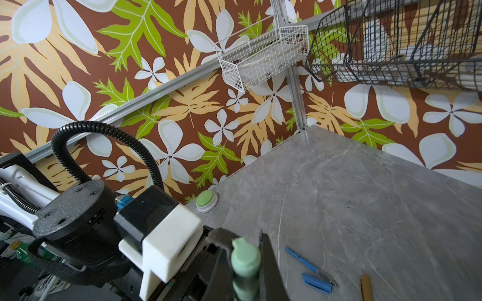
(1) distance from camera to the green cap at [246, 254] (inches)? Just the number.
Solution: 2.9
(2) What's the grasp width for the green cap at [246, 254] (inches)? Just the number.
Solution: 0.5
